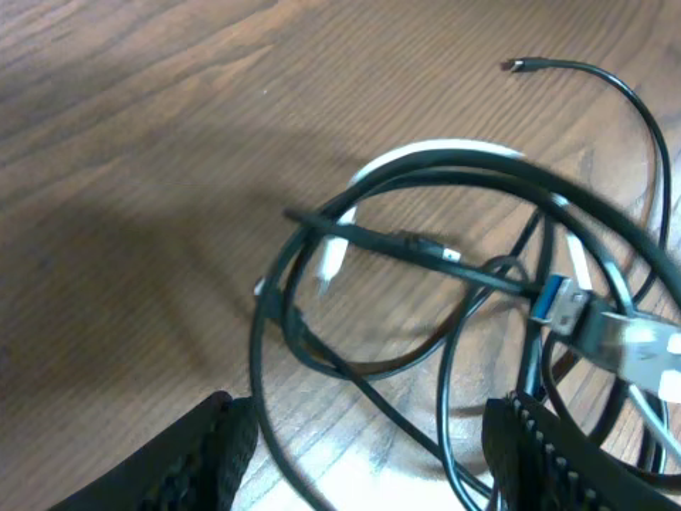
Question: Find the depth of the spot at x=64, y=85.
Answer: 0.237 m

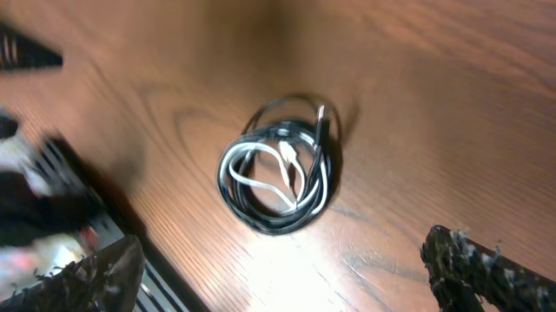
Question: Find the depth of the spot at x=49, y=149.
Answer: 0.493 m

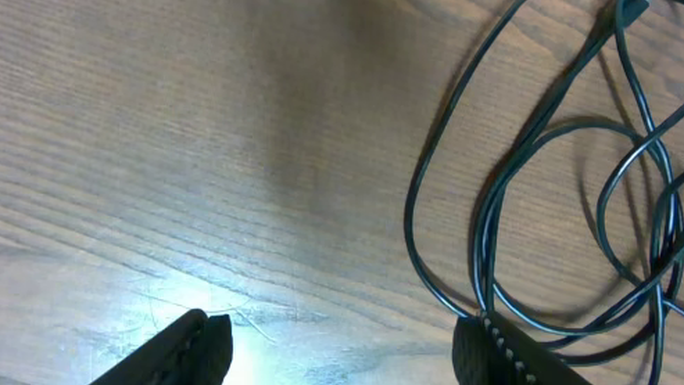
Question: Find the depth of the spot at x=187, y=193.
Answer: 0.241 m

